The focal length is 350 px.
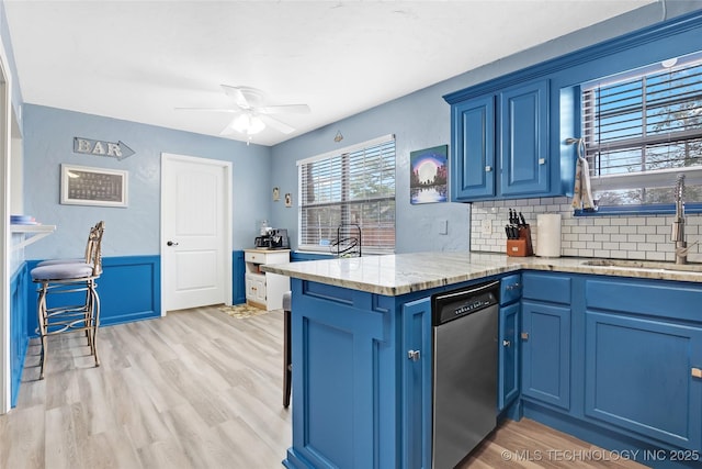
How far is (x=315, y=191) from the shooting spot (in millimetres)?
4695

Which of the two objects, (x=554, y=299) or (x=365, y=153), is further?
(x=365, y=153)

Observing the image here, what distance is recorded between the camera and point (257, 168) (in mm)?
5309

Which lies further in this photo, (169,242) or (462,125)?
(169,242)

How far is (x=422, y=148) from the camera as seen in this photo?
3.23 metres

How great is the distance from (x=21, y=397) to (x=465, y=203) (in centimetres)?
342

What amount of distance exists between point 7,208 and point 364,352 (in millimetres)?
2225

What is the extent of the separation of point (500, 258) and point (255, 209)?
12.9ft

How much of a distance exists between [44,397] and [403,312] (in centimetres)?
255

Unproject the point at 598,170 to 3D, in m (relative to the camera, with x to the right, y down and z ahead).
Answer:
(1.61, -0.41, 2.26)

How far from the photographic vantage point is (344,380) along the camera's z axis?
1.34 meters

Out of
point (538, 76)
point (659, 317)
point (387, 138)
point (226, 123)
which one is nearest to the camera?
point (659, 317)

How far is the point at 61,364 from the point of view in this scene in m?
2.83

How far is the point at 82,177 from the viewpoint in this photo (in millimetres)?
3877

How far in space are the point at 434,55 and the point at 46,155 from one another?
4.04m

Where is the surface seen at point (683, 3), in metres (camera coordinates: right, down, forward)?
(1.87, -1.29, 1.94)

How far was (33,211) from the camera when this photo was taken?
3607mm

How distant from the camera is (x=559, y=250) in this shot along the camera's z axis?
2311 mm

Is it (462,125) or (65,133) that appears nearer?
(462,125)

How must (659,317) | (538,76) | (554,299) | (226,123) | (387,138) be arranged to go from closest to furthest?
(659,317)
(554,299)
(538,76)
(387,138)
(226,123)

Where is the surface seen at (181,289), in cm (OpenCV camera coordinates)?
(-228, 74, 466)

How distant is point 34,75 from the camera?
9.68ft

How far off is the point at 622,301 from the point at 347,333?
134 centimetres
